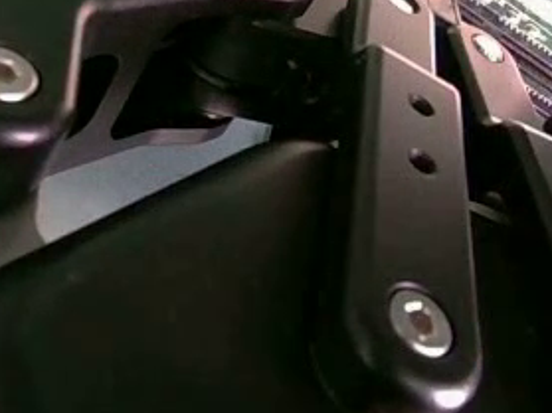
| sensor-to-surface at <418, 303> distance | 73 millimeters |
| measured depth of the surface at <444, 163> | 92 millimeters |
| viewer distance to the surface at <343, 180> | 88 millimeters |
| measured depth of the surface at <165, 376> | 65 millimeters |
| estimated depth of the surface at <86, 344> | 64 millimeters |
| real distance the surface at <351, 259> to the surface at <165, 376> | 20 millimeters |
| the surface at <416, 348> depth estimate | 69 millimeters |
